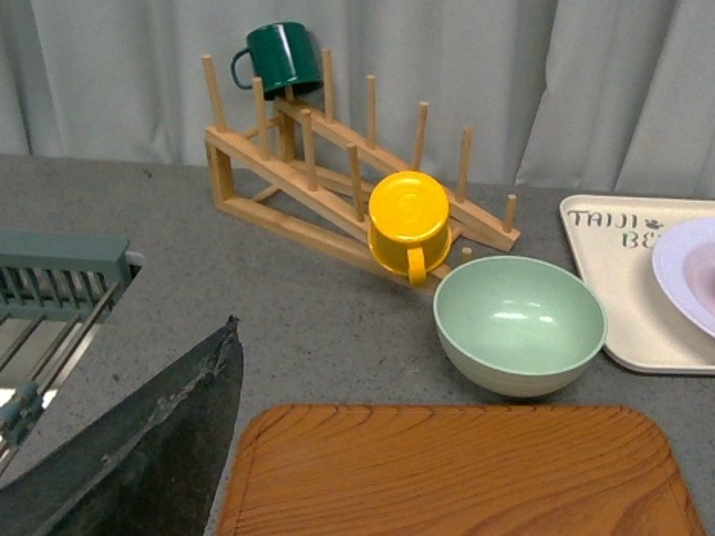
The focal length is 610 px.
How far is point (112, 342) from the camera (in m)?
0.513
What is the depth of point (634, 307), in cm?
58.1
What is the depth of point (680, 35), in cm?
64.4
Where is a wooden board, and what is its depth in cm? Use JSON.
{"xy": [467, 506], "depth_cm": 38.9}
